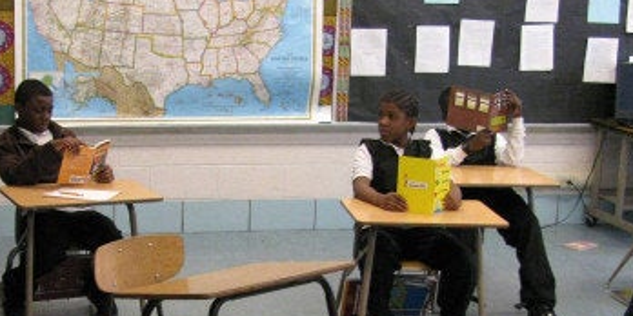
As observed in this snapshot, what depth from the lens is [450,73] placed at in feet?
21.1

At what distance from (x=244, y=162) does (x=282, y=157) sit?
256 millimetres

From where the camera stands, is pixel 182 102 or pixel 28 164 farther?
pixel 182 102

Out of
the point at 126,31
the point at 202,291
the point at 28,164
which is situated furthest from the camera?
the point at 126,31

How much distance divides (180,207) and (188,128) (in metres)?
0.53

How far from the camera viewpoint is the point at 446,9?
6353 mm

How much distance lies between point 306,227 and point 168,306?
177cm

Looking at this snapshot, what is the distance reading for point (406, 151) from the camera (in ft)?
14.7

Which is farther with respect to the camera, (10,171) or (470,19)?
(470,19)

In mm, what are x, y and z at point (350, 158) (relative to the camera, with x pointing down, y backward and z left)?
(6, -6361, -219)

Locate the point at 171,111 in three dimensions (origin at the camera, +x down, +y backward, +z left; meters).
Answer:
(-0.29, -5.98, 0.91)

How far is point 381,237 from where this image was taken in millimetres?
4254

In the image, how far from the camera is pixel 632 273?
19.0 ft

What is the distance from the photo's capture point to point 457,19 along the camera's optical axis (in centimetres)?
638

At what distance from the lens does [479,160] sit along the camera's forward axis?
5.09 metres

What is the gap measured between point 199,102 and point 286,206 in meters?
0.91

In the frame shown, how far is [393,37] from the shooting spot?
20.6 ft

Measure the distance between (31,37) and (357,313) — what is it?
9.09 feet

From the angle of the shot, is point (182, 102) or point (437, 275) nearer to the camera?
point (437, 275)

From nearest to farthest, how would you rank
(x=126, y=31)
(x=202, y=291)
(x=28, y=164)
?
(x=202, y=291) < (x=28, y=164) < (x=126, y=31)

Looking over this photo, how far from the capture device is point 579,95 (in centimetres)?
672

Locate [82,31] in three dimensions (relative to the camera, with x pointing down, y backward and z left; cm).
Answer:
(-77, -570, 142)

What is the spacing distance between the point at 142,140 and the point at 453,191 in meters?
2.42
